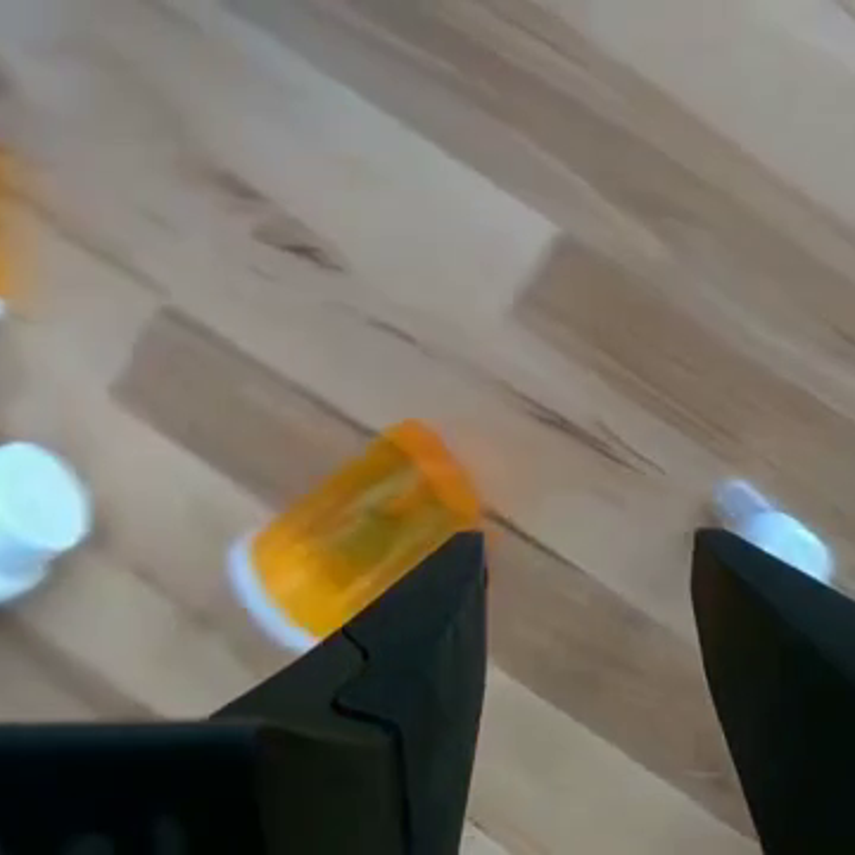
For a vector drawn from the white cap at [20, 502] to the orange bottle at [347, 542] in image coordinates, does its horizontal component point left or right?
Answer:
Right.
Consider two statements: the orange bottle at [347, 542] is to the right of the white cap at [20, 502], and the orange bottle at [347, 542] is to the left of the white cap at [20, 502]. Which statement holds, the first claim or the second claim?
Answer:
The first claim.
